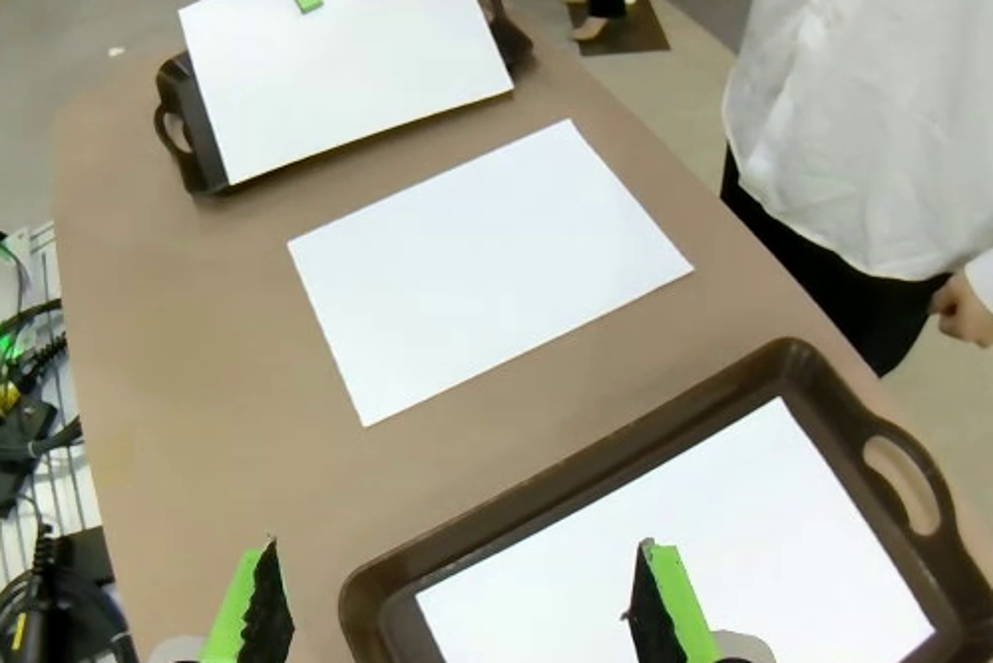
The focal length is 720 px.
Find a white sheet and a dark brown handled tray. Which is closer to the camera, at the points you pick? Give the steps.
White sheet: pixel (476, 265), depth ≈ 60.1 cm
Dark brown handled tray: pixel (397, 654), depth ≈ 44.7 cm
Compare the depths: 44.7 < 60.1
Answer: dark brown handled tray
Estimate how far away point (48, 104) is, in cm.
250.8
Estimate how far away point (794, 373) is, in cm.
49.2
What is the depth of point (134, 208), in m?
0.713
